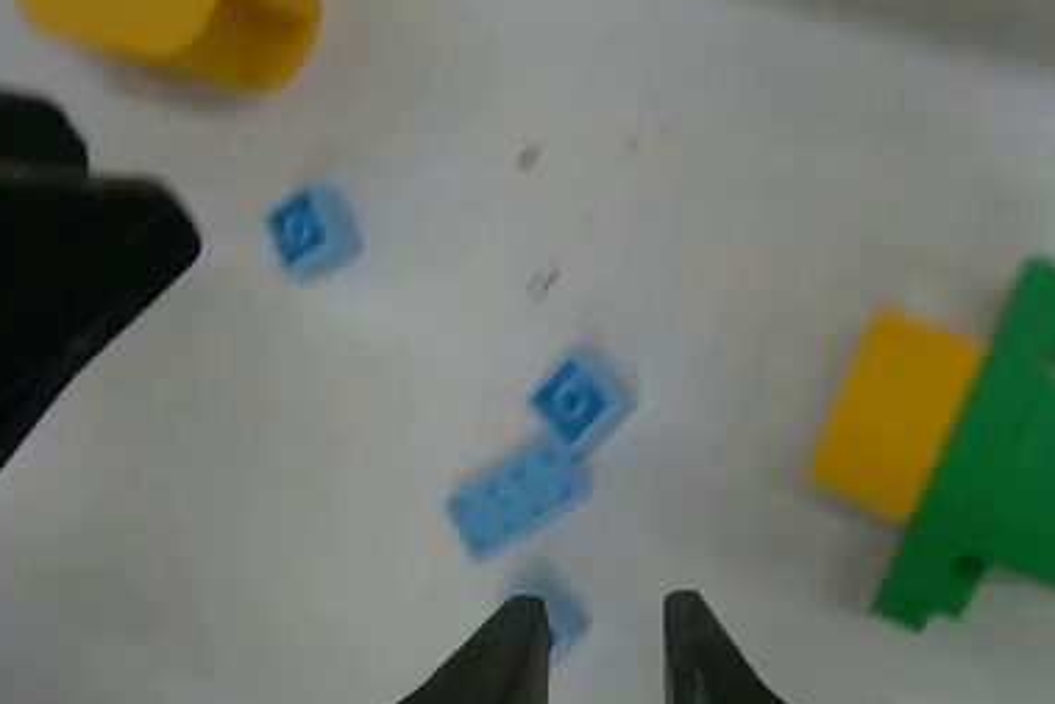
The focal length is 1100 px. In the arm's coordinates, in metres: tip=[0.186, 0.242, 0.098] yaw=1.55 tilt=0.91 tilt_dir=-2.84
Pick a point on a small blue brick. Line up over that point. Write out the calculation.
Small blue brick: pixel (535, 482)
Going straight down, the gripper lands at: (768, 560)
Gap right in the image ≈ -0.049 m
Gap up in the image ≈ 0.015 m
Image right, in the arm's axes = (cos(yaw), sin(yaw)) = (cos(1.55), sin(1.55)) = (0.021, 1.000)
Image up, in the arm's axes = (-sin(yaw), cos(yaw)) = (-1.000, 0.021)
Move = gap right * image right + gap up * image up = -0.049 * (0.021, 1.000) + 0.015 * (-1.000, 0.021) = (-0.016, -0.049) m
New position = tip + move = (0.186, 0.242) + (-0.016, -0.049) = (0.170, 0.193) m
Distance to move = sqrt((-0.016)^2 + (-0.049)^2) = 0.052 m
Lined up to begin with (within 0.02 m)? 0.052 >= 0.02, so no
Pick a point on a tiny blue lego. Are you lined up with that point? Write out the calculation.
Tiny blue lego: pixel (313, 229)
Going straight down, the gripper lands at: (768, 560)
Gap right in the image ≈ -0.101 m
Gap up in the image ≈ 0.072 m
Image right, in the arm's axes = (cos(yaw), sin(yaw)) = (cos(1.55), sin(1.55)) = (0.021, 1.000)
Image up, in the arm's axes = (-sin(yaw), cos(yaw)) = (-1.000, 0.021)
Move = gap right * image right + gap up * image up = -0.101 * (0.021, 1.000) + 0.072 * (-1.000, 0.021) = (-0.074, -0.099) m
New position = tip + move = (0.186, 0.242) + (-0.074, -0.099) = (0.112, 0.143) m
Distance to move = sqrt((-0.074)^2 + (-0.099)^2) = 0.124 m
Lined up (within 0.02 m)? 0.124 >= 0.02, so no
